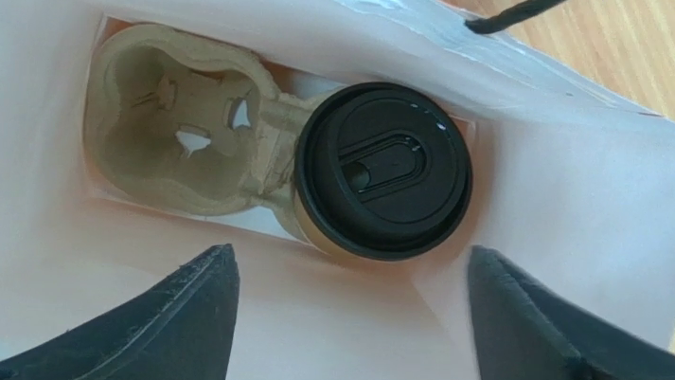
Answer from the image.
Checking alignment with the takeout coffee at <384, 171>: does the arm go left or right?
Right
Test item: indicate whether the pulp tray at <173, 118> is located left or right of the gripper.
Left
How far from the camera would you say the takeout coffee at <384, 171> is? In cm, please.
28.8 centimetres
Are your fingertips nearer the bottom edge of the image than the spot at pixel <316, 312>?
No
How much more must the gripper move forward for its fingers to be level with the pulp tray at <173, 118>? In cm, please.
19.6 centimetres
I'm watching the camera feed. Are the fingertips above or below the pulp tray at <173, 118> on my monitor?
Below
